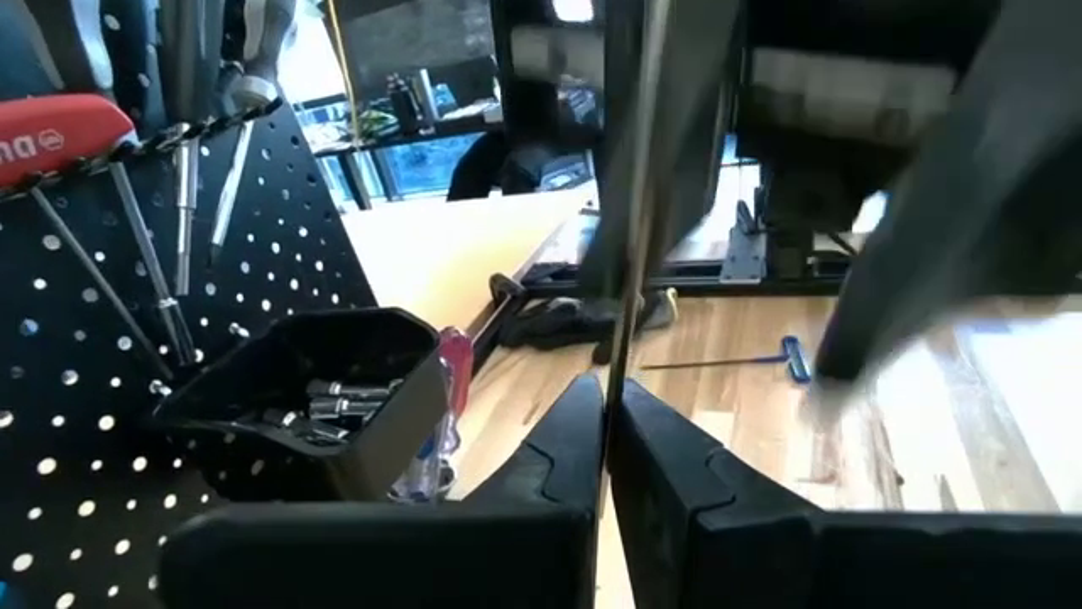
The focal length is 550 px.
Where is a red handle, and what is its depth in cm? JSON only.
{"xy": [58, 127], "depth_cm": 19.7}
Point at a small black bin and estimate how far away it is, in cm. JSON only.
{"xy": [369, 345], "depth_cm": 30.8}
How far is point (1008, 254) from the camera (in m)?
0.102
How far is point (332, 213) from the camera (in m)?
0.380
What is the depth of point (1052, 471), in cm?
41.1
